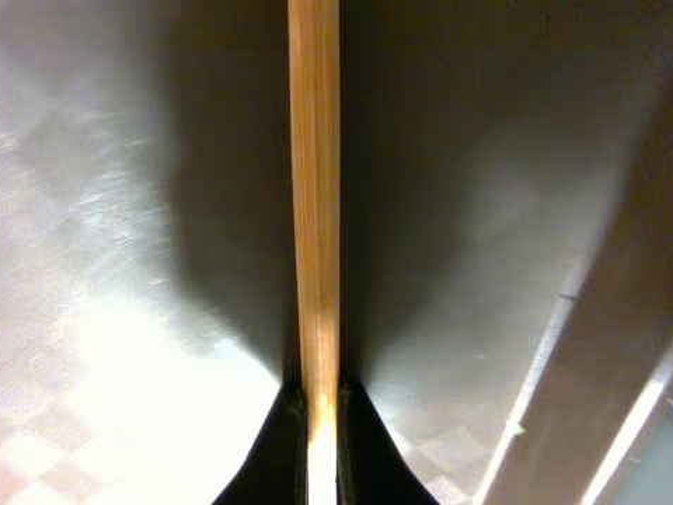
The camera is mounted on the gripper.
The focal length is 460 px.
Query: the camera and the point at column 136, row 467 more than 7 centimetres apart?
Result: Yes.
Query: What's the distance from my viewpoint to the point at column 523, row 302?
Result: Around 8.8 centimetres.
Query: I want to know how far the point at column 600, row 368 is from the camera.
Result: Around 9.2 centimetres.
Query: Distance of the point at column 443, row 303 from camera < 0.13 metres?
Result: Yes.
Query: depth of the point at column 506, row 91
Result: Around 7.0 centimetres.
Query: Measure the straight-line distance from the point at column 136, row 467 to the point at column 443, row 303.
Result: Around 8.1 centimetres.
